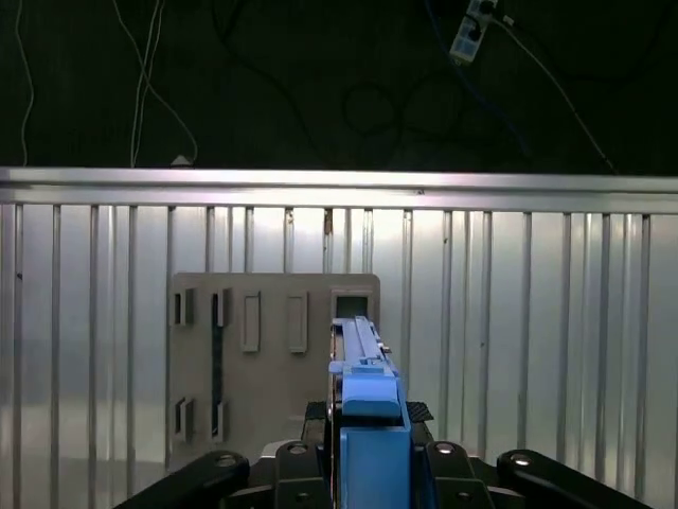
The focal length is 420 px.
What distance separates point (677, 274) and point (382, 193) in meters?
0.307

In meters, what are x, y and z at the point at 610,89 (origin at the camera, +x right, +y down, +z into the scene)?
(0.809, -0.500, 1.226)

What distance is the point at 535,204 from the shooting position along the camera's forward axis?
1.374ft

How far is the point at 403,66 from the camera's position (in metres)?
1.236

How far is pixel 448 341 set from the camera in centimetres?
42.4

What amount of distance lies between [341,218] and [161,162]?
1014 millimetres

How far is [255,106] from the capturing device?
4.094 ft

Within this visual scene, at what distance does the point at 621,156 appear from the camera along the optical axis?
122.0 cm

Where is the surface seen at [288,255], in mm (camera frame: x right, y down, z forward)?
(-48, -4, 428)

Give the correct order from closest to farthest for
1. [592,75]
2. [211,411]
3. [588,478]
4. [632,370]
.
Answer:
[588,478]
[211,411]
[632,370]
[592,75]

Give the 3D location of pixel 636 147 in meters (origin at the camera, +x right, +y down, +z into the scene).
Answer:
(0.880, -0.327, 1.221)

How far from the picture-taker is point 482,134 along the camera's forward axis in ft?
4.035

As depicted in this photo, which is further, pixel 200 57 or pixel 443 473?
pixel 200 57

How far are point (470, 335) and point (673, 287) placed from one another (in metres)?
0.209

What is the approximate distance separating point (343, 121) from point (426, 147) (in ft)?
0.837

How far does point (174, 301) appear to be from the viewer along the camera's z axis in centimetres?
39.6

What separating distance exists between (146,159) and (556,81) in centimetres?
123.9

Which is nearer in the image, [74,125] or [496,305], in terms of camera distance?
[496,305]

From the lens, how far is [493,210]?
0.421 m

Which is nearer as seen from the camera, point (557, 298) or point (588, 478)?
point (588, 478)

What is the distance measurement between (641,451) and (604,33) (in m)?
1.274

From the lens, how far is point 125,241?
0.428 metres

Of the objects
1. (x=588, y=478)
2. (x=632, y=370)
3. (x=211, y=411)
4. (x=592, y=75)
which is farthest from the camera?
(x=592, y=75)
